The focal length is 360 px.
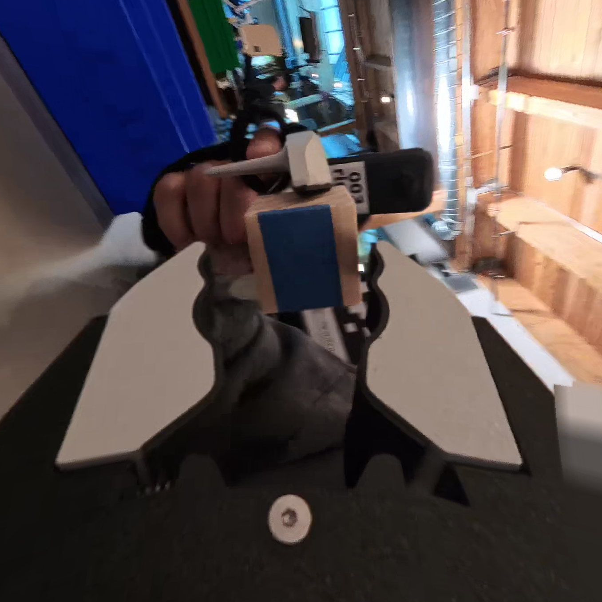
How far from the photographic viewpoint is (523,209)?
3878 millimetres

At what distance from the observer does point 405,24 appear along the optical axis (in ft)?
11.490

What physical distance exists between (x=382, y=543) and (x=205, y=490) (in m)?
0.026

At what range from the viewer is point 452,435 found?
0.066 m

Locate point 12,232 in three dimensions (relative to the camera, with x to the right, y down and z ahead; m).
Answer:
(-0.191, -0.047, 0.230)

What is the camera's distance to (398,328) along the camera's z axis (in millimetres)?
88

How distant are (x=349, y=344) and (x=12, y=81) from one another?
27.40 inches

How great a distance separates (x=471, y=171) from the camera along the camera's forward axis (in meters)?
4.014

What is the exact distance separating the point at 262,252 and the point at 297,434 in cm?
36.9

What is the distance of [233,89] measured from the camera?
62.25 inches

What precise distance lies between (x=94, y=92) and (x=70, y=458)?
1.077 ft

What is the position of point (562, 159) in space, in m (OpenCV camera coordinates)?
(2.491, -1.379, 3.343)

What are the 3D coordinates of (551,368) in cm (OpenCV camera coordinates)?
(258.7, 65.9, 383.0)

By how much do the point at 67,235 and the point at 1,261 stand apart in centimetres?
7.2

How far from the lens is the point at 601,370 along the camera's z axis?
366.4 cm

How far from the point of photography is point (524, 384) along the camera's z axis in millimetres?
75

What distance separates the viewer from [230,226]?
0.217 metres
